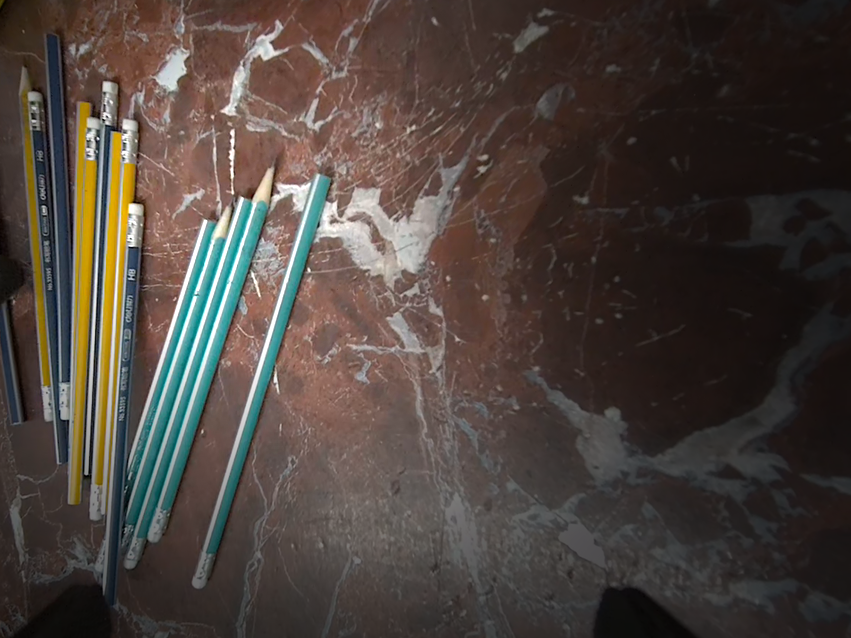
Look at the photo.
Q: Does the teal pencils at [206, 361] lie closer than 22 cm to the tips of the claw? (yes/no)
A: Yes
